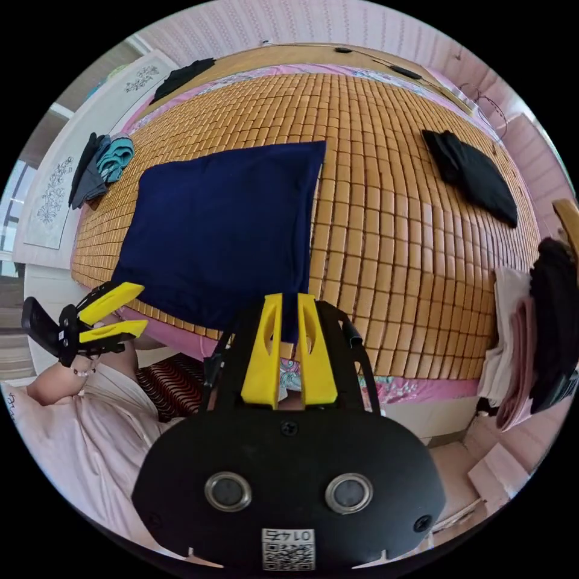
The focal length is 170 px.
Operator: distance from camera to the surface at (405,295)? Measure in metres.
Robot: 0.207
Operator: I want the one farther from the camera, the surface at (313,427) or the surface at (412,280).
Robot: surface at (412,280)
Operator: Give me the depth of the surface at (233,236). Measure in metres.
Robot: 0.231
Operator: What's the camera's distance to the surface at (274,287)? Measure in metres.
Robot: 0.216
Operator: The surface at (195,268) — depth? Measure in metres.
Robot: 0.241
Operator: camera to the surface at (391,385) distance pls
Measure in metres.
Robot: 0.208
